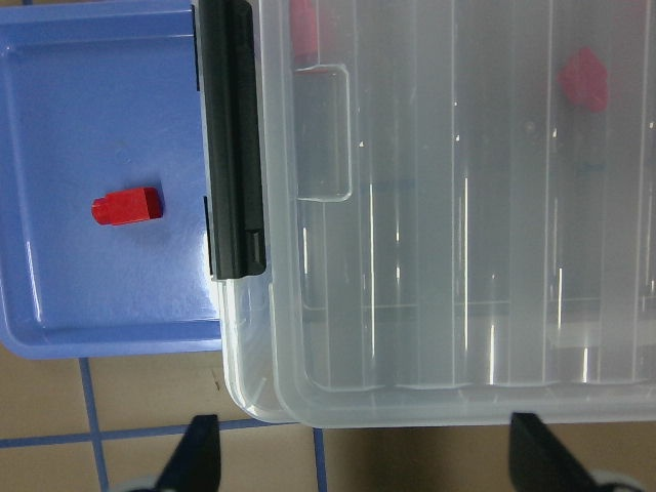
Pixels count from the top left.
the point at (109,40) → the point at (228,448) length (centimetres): 43.4
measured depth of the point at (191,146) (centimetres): 47.0
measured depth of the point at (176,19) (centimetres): 44.1
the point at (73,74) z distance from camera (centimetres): 46.2
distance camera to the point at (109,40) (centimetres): 45.7
